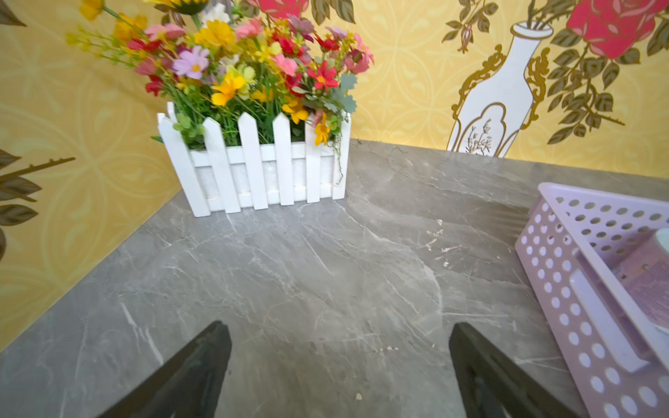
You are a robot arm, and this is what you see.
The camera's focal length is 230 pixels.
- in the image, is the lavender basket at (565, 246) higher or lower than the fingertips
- The lavender basket at (565, 246) is higher in the image.
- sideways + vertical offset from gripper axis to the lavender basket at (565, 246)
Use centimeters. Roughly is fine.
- It's 20 centimeters right and 4 centimeters down.
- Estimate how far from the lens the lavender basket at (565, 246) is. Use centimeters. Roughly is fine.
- Around 21 centimeters.
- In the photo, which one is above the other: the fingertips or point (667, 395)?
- The fingertips appear above point (667, 395) in the photo.
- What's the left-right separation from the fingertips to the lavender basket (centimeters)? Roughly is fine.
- About 20 centimeters right, I think.
